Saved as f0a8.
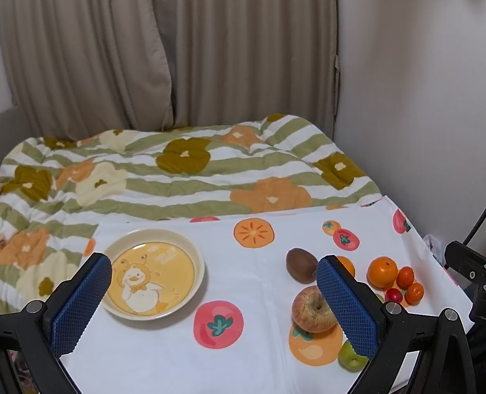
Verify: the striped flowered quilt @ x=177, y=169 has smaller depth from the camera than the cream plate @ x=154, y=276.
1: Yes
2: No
2
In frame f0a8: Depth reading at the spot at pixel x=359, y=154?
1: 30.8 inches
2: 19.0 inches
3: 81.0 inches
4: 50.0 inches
4
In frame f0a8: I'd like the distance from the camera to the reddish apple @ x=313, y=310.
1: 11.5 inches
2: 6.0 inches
1
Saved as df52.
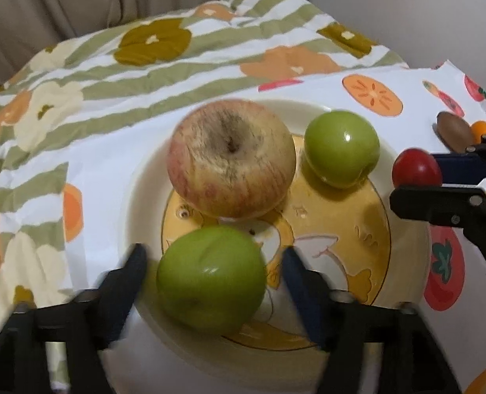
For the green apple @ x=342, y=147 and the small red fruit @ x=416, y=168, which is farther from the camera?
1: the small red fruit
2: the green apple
2
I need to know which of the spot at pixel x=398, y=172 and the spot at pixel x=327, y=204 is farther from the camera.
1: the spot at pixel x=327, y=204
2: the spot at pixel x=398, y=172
1
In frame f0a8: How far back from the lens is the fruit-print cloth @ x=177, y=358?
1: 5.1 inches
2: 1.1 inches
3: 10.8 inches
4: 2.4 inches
3
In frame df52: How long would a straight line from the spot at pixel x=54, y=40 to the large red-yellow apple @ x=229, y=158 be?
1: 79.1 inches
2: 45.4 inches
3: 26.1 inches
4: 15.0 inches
2
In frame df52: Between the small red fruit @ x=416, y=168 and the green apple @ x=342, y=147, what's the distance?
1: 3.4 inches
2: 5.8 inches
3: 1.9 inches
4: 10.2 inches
3
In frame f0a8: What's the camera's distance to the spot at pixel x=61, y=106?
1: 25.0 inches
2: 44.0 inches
2
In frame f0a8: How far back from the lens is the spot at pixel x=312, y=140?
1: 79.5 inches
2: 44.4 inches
2
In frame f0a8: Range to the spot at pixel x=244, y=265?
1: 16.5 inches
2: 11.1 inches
1
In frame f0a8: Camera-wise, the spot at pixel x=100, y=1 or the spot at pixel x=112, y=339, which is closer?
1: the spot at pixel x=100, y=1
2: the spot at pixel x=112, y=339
2
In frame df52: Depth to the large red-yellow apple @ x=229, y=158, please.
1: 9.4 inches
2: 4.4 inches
2
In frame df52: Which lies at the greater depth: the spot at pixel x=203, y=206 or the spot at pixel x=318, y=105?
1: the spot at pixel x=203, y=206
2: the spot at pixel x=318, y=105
2
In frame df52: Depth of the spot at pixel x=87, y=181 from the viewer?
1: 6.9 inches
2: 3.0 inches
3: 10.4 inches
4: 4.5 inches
1
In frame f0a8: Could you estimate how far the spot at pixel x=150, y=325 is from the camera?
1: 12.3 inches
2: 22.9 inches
1
